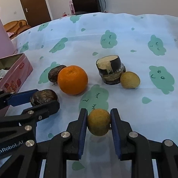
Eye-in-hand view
Is the small yellowish fruit at x=129, y=80 more than 1 centimeter wide, edge to edge? (yes/no)
yes

what's the real distance the orange at x=72, y=80 to the dark brown fruit at x=54, y=73
Reply in plain English.
distance from the orange at x=72, y=80 to the dark brown fruit at x=54, y=73 is roughly 5.3 centimeters

checking depth order, the small yellowish fruit at x=129, y=80 or the dark brown fruit at x=54, y=73 nearer the camera? Reply in plain English.
Of the small yellowish fruit at x=129, y=80 and the dark brown fruit at x=54, y=73, nearest the camera position is the small yellowish fruit.

